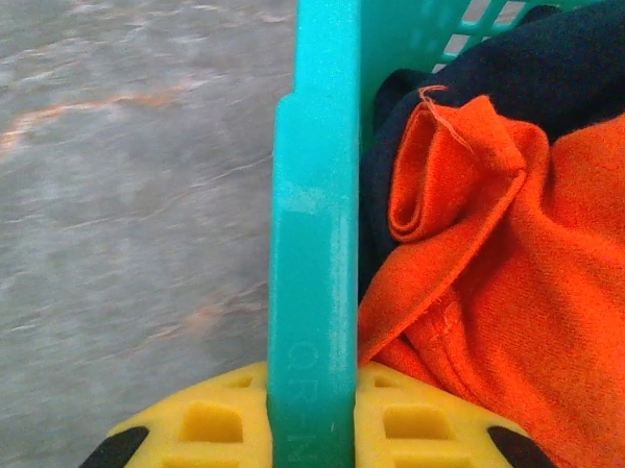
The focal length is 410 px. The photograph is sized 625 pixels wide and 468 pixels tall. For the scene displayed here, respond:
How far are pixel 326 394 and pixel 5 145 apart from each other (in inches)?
7.11

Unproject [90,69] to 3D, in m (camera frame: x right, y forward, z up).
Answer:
(-0.099, 0.180, 0.074)

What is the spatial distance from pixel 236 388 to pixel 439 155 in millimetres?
69

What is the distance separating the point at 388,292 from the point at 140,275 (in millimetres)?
120

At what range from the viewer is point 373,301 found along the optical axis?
0.328 feet

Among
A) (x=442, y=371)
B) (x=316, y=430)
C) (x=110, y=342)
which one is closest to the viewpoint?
(x=316, y=430)

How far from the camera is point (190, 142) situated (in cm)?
18.2

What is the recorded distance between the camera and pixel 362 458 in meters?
0.06

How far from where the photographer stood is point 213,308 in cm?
17.7

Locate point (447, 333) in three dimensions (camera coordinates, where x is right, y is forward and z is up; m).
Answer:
(0.033, 0.098, -0.024)

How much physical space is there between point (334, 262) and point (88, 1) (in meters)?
0.19

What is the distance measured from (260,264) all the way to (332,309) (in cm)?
10.8

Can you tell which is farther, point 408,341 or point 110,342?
point 110,342

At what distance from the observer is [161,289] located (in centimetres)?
17.5

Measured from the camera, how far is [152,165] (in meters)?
0.18

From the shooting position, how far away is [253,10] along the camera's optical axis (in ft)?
0.62

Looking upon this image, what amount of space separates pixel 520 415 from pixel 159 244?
0.482 feet

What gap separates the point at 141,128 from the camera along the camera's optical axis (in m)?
0.18

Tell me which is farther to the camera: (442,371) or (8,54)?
(8,54)

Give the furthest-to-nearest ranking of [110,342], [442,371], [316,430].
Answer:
[110,342]
[442,371]
[316,430]

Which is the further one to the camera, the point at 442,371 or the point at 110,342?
the point at 110,342

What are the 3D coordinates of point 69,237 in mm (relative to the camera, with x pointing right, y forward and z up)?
(-104, 173, -1)

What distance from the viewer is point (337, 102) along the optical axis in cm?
8.1
